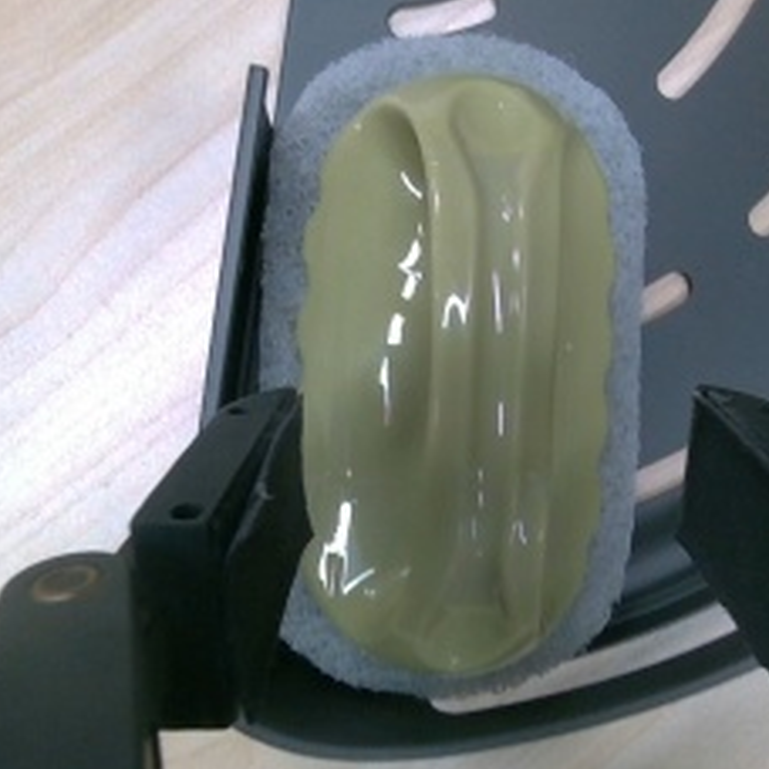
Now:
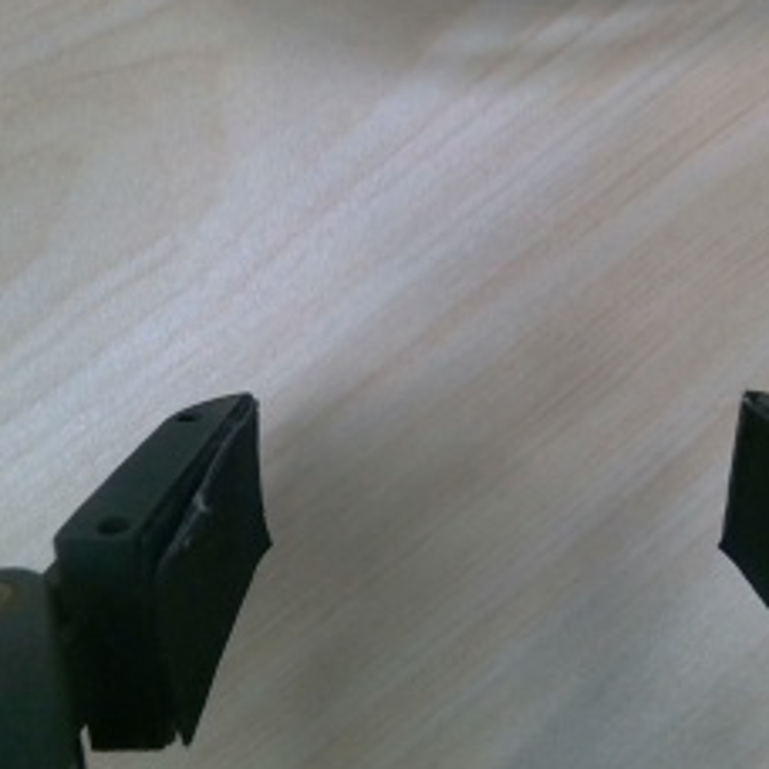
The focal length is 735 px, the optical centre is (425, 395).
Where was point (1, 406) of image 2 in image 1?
out of view
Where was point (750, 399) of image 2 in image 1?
on the gripper
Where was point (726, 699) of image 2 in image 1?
out of view
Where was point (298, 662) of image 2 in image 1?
out of view
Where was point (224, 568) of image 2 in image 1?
on the gripper
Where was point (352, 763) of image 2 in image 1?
out of view
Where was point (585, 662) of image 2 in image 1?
out of view
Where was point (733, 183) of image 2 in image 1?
out of view
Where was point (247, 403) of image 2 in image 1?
on the gripper
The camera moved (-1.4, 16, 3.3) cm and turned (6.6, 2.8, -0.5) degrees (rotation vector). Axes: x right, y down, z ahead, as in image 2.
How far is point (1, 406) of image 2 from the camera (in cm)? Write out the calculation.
Same point in image 1: out of view, so can't triangulate
Estimated depth ≈ 11.9 cm
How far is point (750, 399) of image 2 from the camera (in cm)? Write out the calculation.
Same point in image 1: it moves with the camera, so can't triangulate
Estimated depth ≈ 9.5 cm
